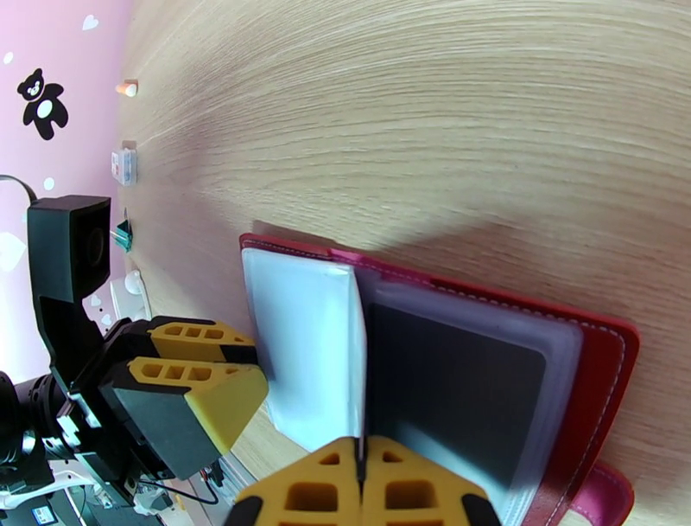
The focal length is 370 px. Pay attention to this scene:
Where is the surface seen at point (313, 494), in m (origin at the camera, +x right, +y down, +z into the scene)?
(-0.010, 0.050, 0.070)

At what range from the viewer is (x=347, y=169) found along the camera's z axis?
11.4 centimetres

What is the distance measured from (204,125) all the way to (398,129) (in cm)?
14.4

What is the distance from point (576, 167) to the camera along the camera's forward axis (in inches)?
2.58

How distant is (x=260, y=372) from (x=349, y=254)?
0.229 feet

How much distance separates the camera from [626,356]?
0.063 meters

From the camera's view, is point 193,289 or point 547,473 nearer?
point 547,473

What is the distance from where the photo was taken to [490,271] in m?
0.087

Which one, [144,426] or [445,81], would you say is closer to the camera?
[445,81]

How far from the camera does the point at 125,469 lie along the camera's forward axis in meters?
0.122

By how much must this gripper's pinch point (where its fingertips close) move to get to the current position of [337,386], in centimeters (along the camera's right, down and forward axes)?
(-1.0, -0.6, 4.3)

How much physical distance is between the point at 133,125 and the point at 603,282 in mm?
459

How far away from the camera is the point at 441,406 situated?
9.6 centimetres

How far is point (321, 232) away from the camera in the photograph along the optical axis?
0.426 ft

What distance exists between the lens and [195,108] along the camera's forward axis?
0.195 meters

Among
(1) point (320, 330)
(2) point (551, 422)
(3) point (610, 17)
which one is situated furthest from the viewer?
(1) point (320, 330)

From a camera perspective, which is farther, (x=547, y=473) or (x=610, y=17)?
(x=547, y=473)

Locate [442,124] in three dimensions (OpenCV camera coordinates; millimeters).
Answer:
(22, -38, 87)

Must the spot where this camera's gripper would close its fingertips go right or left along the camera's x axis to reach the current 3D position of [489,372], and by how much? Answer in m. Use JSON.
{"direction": "right", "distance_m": 0.030}

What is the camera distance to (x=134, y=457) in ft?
0.430

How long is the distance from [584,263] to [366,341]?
6.8 centimetres

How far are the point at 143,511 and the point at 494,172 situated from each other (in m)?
1.073

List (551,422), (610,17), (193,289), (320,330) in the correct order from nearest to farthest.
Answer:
(610,17) < (551,422) < (320,330) < (193,289)

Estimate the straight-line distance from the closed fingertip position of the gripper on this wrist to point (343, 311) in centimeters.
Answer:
4.9

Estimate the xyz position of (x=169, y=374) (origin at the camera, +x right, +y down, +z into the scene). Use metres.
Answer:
(-0.080, 0.043, 0.135)

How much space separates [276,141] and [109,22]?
665 mm

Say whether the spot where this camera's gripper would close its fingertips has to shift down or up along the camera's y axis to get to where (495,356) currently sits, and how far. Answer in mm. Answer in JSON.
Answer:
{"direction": "up", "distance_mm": 29}
